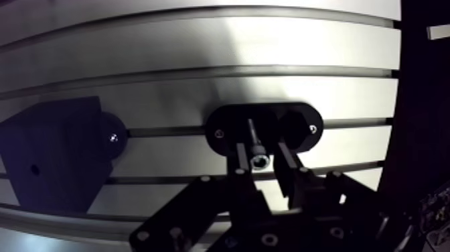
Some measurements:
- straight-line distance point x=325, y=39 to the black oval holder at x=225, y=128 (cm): 11.6
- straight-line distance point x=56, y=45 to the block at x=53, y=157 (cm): 10.8
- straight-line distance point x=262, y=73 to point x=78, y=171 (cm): 16.7
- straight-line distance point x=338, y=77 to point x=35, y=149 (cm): 25.5
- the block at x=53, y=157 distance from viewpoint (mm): 155
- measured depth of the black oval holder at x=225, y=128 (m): 0.214
